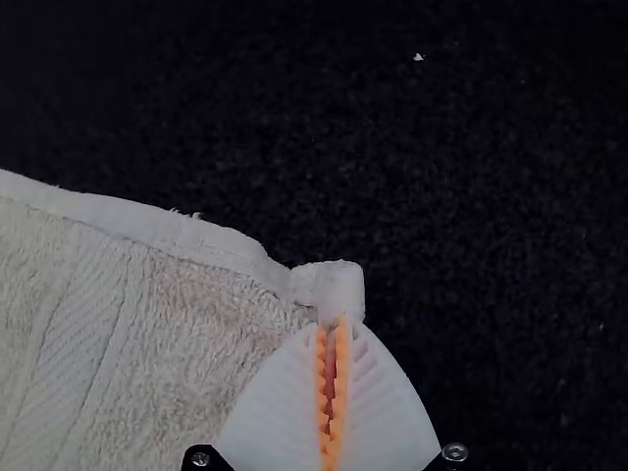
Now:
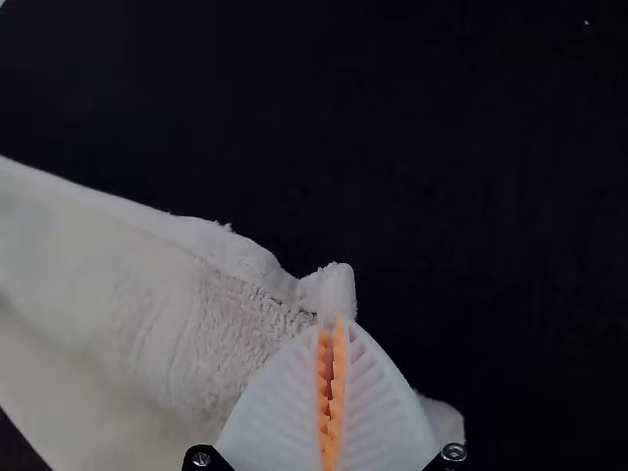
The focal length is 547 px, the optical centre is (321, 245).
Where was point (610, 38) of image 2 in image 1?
[465, 92]
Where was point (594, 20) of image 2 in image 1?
[435, 54]
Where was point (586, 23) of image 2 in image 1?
[417, 60]
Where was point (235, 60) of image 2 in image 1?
out of view
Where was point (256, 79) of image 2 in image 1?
out of view
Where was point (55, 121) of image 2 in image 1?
out of view
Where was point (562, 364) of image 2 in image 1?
out of view
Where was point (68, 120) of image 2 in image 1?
out of view
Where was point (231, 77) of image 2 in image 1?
out of view
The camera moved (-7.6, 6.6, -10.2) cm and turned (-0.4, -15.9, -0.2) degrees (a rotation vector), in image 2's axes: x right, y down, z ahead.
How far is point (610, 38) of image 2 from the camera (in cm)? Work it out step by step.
In image 1: (465, 92)
Lens distortion: too large to triangulate
Depth by eye ≈ 22.2 cm
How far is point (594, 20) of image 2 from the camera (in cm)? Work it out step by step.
In image 1: (435, 54)
Lens distortion: too large to triangulate
Depth by eye ≈ 22.9 cm
